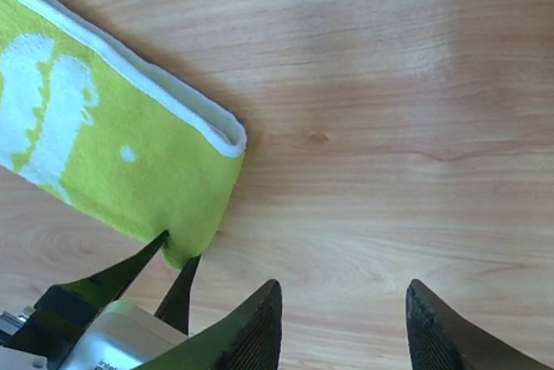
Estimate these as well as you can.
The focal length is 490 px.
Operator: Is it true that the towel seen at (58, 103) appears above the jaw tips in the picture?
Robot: Yes.
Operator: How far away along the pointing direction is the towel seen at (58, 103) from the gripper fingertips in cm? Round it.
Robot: 14
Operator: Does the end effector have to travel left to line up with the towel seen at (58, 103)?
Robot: Yes.
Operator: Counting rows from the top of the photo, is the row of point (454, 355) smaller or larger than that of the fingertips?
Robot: Larger.
